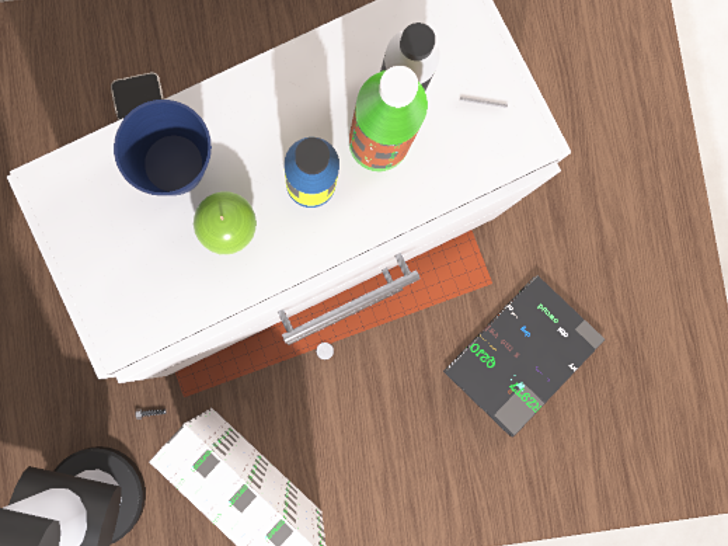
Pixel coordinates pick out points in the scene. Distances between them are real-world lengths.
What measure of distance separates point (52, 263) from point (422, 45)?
416mm

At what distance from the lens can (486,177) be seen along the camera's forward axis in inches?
36.46

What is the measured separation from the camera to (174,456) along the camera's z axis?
3.067ft

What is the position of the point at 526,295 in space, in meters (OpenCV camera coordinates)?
(0.218, 0.030, 1.251)

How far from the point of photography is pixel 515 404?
1236mm

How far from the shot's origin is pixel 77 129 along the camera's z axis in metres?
1.25

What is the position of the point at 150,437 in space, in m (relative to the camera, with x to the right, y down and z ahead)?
(-0.288, 0.222, 1.220)

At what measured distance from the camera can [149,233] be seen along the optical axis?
898mm

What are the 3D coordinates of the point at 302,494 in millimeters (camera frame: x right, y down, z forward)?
(-82, 294, 1211)

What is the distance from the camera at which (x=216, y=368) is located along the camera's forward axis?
1.23m

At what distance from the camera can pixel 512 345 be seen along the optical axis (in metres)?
1.24

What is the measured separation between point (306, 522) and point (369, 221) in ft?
1.19

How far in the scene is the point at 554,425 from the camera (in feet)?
4.13

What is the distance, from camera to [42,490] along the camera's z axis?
99.4 centimetres

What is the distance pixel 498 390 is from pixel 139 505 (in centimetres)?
49.7
